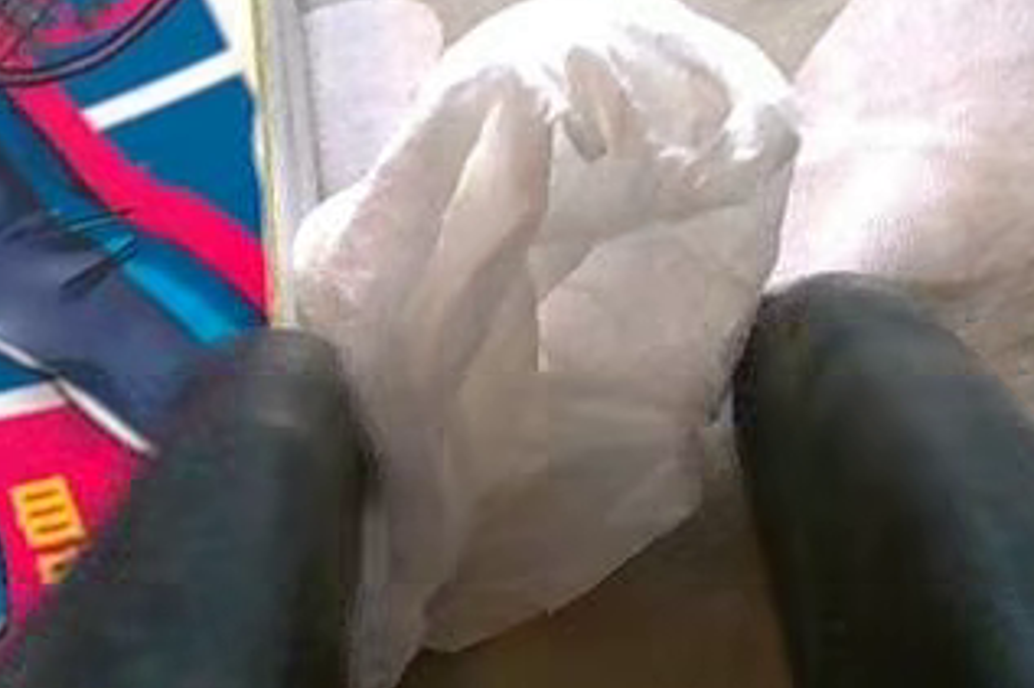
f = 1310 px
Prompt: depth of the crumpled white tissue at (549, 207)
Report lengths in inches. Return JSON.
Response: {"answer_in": 3.5}

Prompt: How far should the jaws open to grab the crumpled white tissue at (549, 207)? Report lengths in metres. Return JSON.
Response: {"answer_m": 0.031}

